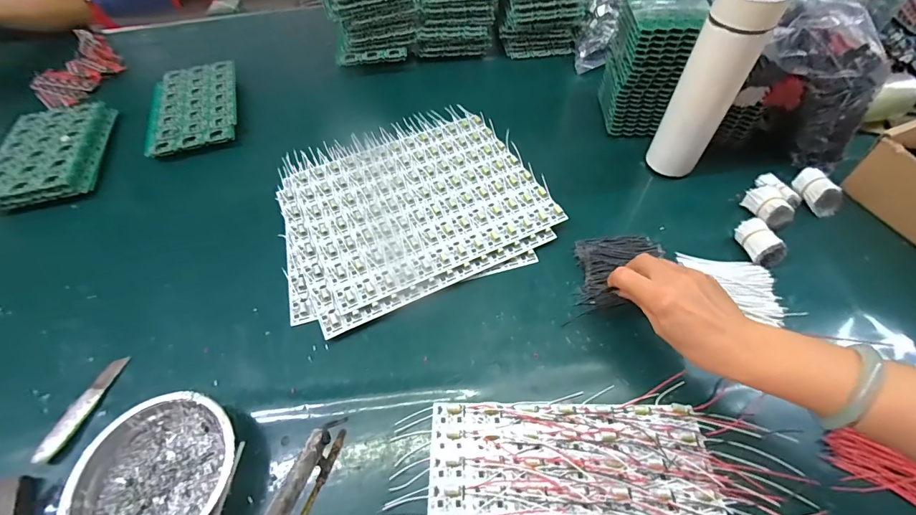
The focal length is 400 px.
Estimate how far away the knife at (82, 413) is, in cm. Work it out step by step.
Opposite edges: (121, 358), (36, 464)
Real span parallel to the image plane: about 13.4 cm
Span in the image = sqrt((121 - 36)^2 + (464 - 358)^2) = 136 px
Depth = focal length * real span / span in the image = 400 * 13.4 / 136 = 39.4 cm
